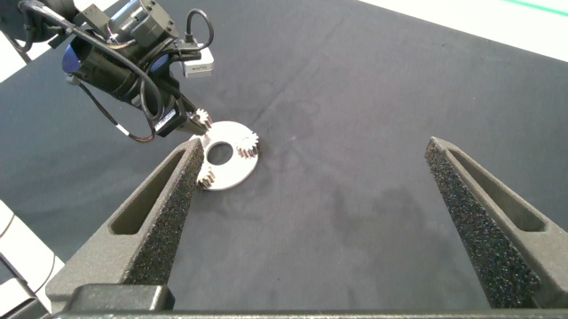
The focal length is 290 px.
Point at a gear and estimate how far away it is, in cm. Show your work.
Pixel: (247, 146)
Endpoints: (246, 136), (248, 157)
Apparent size = √((248 - 246)² + (157 - 136)²) = 21 px
True size ≈ 3.7 cm
Distance = focal length · true size / apparent size = 290 · 3.7 / 21 = 51.1 cm
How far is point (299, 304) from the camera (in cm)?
39.2
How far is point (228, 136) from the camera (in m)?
0.529
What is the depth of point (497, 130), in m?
0.494
